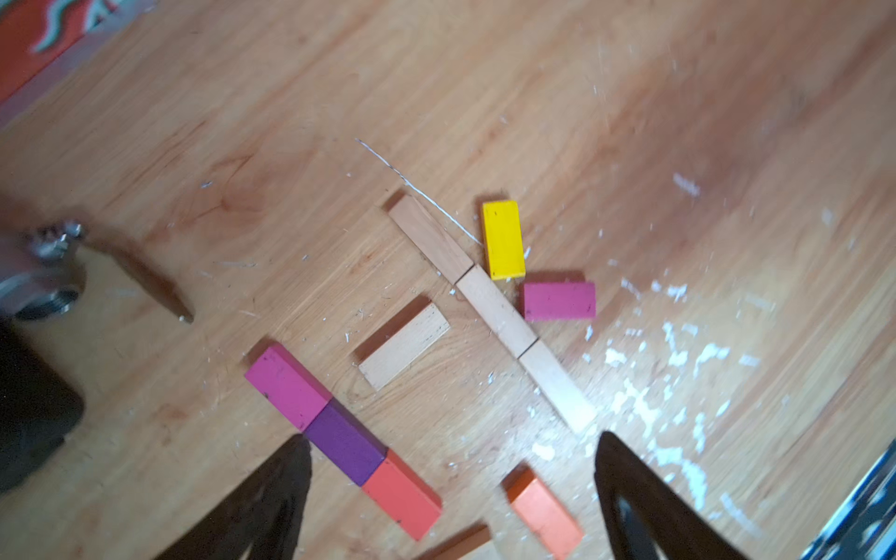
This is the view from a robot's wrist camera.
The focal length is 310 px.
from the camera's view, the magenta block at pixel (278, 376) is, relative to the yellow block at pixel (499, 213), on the left.
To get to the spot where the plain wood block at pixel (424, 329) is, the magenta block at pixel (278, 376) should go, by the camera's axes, 0.111 m right, 0.032 m up and 0.009 m forward.
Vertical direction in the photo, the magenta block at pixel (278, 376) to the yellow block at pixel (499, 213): up.
